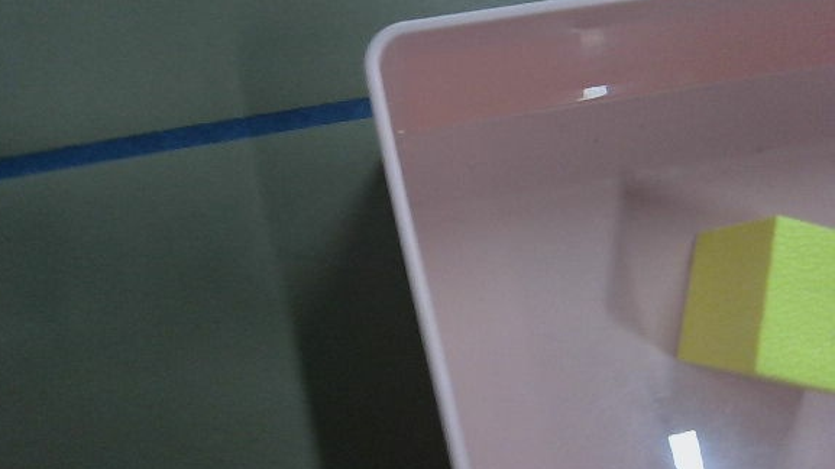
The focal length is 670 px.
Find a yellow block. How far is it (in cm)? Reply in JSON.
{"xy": [759, 314], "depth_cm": 25.4}
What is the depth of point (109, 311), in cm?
30.5
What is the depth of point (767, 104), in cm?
32.2
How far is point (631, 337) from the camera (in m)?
0.307
